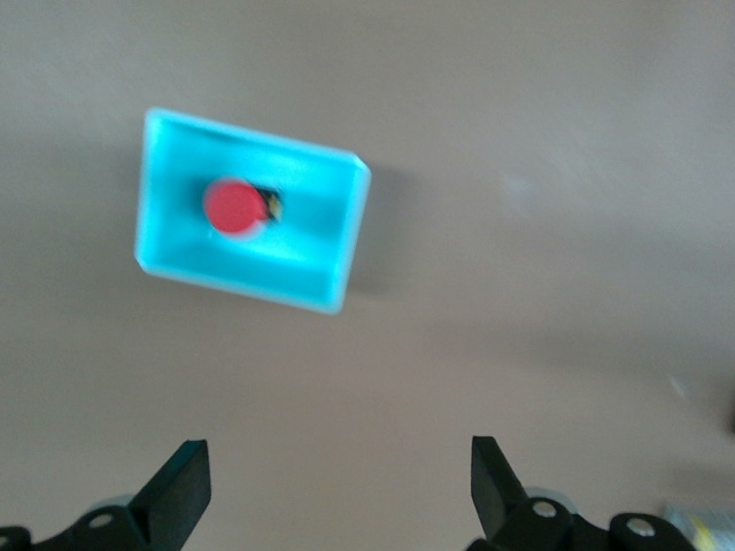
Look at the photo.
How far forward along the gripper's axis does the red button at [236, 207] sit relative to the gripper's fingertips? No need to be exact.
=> 5 inches.
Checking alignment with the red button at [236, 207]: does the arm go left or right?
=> Left.
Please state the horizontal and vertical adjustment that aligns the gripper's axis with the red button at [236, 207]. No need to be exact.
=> Left 3 inches, then up 4 inches.
